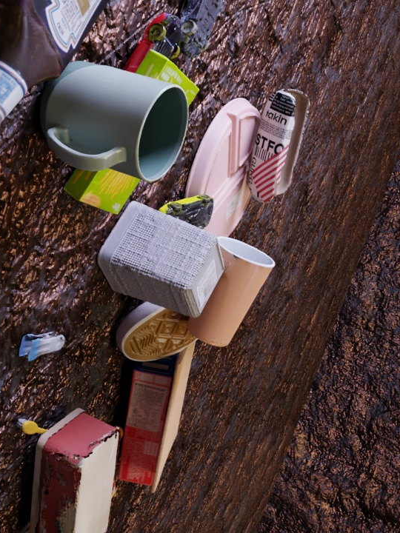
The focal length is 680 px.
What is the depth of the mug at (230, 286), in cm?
85.0
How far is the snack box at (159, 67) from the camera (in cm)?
67.1
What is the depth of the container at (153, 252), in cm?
78.3
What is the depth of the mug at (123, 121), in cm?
57.3
